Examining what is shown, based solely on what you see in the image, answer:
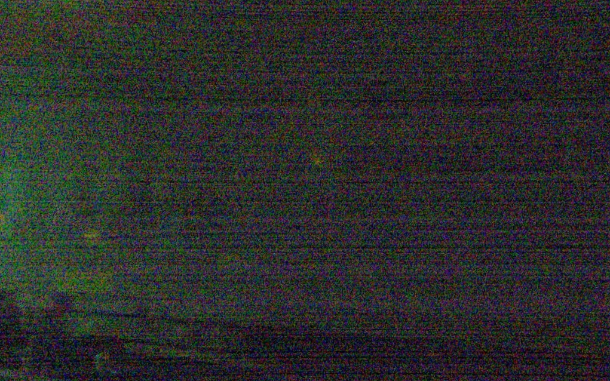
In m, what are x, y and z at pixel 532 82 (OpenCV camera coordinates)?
(0.66, -0.30, 1.66)

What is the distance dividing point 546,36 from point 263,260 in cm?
122

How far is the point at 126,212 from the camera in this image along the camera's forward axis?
2766mm

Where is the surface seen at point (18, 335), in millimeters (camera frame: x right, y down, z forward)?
(-1910, 948, 4135)

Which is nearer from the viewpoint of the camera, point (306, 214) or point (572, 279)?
point (572, 279)

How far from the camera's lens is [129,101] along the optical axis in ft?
9.12

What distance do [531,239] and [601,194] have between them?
209mm

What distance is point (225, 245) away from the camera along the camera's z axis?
2.32 metres

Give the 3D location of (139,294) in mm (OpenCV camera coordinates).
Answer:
(-719, 442, 2649)

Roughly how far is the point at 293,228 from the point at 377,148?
1.44ft

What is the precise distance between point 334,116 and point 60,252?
1.80m

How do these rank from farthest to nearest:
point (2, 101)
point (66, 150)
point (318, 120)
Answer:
point (2, 101), point (66, 150), point (318, 120)

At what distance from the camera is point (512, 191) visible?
157cm

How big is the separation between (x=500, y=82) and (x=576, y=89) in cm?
27

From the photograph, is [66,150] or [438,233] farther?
[66,150]

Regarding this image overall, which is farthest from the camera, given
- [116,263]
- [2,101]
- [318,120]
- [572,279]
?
[2,101]

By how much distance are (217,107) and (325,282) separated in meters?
0.83

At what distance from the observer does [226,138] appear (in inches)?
93.4

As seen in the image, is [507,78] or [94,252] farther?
[94,252]

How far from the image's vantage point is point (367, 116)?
1973 millimetres

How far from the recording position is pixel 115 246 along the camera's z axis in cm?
276

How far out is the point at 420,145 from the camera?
1.74 metres

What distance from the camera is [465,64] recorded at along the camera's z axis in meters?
1.72
